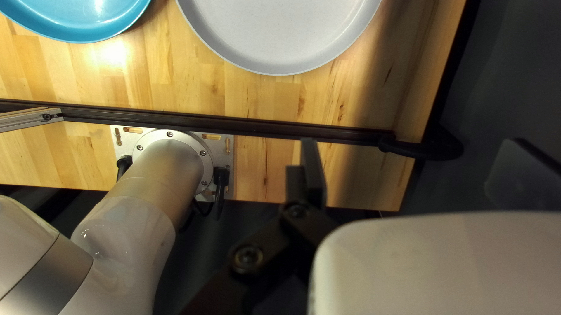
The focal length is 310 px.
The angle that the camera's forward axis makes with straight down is 29°.
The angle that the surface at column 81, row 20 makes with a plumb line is 86°.
